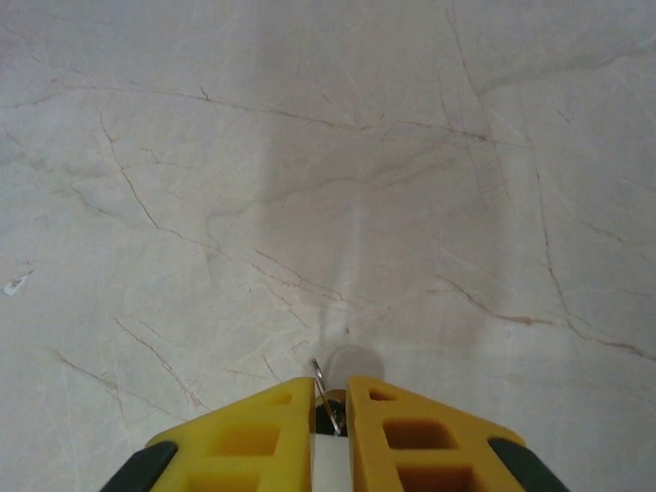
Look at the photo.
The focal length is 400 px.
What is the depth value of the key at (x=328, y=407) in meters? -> 0.101
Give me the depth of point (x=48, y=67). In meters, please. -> 0.172
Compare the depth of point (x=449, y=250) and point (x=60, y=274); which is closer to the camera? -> point (x=449, y=250)
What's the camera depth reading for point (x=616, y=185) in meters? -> 0.106
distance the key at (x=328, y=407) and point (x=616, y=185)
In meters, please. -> 0.096
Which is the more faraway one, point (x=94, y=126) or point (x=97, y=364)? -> point (x=94, y=126)
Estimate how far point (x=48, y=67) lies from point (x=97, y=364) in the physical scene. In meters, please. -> 0.134
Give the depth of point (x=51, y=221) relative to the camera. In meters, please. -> 0.143
